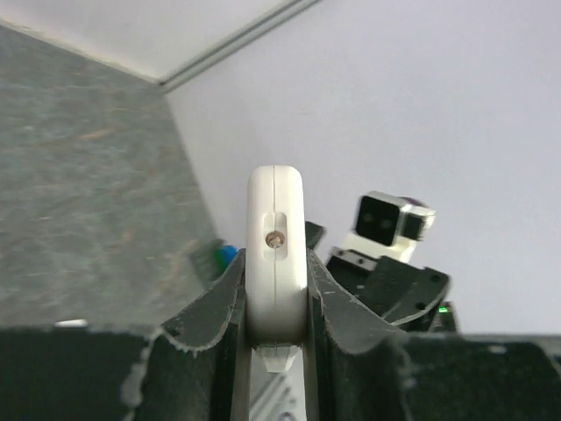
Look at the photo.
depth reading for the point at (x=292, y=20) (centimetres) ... 80.9
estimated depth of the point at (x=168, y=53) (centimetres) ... 81.5
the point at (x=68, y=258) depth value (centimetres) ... 49.3
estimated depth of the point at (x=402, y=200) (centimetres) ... 34.2
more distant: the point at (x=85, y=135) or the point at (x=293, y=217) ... point at (x=85, y=135)
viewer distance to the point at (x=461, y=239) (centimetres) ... 72.2
